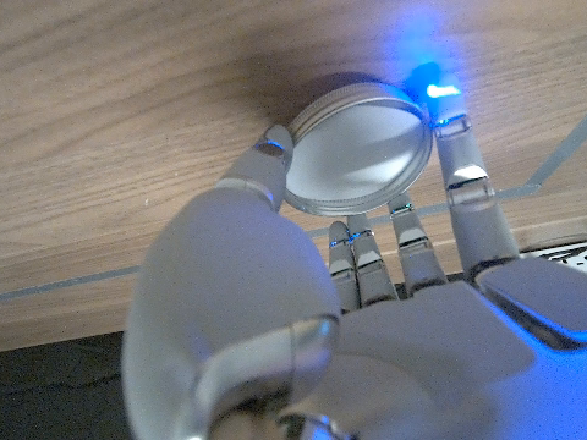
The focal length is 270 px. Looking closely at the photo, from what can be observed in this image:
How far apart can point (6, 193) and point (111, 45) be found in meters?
0.155

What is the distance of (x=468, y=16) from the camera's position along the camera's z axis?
119 mm

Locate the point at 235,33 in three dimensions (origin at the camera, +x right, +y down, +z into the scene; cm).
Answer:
(-2.4, -7.3, 12.1)

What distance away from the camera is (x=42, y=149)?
0.556 ft

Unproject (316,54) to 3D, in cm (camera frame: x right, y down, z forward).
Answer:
(1.1, -7.1, 12.9)

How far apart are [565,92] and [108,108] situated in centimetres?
26.4

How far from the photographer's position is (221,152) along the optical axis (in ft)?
0.593

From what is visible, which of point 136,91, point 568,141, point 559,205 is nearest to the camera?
point 136,91

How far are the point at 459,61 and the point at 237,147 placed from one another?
13.0cm

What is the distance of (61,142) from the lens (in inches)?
6.52

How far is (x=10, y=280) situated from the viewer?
1.105ft

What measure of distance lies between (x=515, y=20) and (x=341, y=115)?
0.293 ft

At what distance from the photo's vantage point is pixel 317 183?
0.486ft

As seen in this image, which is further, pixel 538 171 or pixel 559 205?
pixel 559 205

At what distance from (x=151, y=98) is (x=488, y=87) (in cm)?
18.5

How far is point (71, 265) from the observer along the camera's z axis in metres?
0.316

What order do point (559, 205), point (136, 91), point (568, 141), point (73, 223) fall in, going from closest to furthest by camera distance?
point (136, 91)
point (568, 141)
point (73, 223)
point (559, 205)

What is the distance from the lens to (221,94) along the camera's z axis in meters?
0.146

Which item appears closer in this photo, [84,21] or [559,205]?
[84,21]

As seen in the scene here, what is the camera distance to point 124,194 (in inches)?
8.35

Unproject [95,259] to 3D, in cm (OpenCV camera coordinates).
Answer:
(-21.7, 4.1, 31.1)

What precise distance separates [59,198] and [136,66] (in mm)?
139
